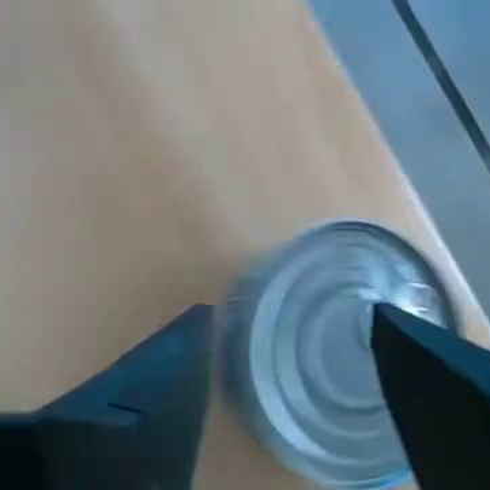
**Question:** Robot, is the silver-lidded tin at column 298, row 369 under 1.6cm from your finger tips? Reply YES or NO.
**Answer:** NO

